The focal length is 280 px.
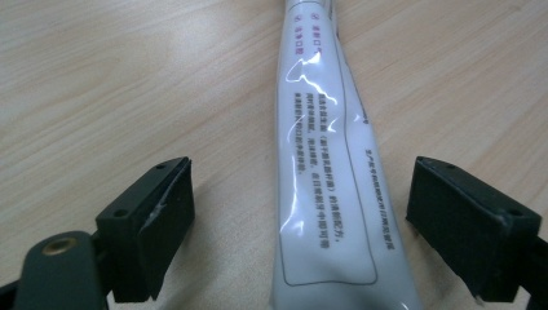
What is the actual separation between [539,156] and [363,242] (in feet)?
0.30

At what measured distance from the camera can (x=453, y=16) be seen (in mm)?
159

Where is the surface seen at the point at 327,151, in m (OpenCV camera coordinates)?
(0.018, -0.001, 0.097)

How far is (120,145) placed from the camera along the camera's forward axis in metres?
0.12

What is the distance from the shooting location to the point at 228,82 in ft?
0.45

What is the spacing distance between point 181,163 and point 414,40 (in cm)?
13.8

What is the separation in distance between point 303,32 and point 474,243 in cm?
10.2

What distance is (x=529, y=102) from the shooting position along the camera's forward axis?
129 mm

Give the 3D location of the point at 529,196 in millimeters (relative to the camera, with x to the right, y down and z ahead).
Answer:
(99, 16, 108)

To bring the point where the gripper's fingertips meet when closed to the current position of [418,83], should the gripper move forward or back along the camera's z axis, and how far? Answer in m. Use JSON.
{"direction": "forward", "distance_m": 0.023}

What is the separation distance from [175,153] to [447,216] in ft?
0.33

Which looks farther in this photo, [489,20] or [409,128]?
[489,20]

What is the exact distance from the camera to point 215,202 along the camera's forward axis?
0.360 feet

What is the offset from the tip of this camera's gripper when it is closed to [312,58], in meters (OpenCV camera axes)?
(0.006, -0.047, 0.003)

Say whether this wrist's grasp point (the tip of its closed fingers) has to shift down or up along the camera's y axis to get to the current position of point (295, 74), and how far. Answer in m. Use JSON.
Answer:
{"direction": "up", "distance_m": 0.040}

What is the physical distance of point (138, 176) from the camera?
0.376 ft

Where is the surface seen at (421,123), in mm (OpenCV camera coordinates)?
(66, -14, 125)

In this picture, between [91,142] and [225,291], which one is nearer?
[225,291]

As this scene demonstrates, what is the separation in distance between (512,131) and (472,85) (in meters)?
0.03

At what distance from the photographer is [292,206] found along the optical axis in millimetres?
89

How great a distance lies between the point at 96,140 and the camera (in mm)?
123

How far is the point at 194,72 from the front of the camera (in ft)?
0.46

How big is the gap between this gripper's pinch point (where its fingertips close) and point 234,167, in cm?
2.6

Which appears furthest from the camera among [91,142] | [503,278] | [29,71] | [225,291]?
[29,71]

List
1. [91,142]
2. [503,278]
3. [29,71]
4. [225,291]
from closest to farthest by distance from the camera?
[503,278] → [225,291] → [91,142] → [29,71]

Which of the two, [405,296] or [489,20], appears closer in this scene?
[405,296]
